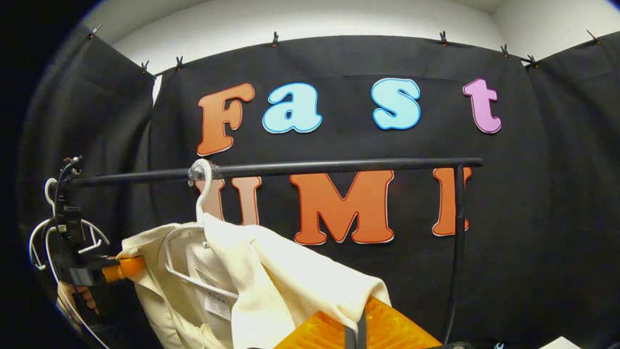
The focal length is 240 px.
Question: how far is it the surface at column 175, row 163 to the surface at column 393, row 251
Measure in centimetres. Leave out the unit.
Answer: 113.1

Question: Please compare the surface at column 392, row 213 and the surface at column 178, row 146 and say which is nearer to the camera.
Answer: surface at column 392, row 213

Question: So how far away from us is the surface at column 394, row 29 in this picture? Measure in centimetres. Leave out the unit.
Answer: 94.0

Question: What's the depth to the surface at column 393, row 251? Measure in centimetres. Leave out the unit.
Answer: 82.1

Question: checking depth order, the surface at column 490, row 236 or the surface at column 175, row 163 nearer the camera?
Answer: surface at column 490, row 236

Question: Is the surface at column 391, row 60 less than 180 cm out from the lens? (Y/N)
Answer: Y

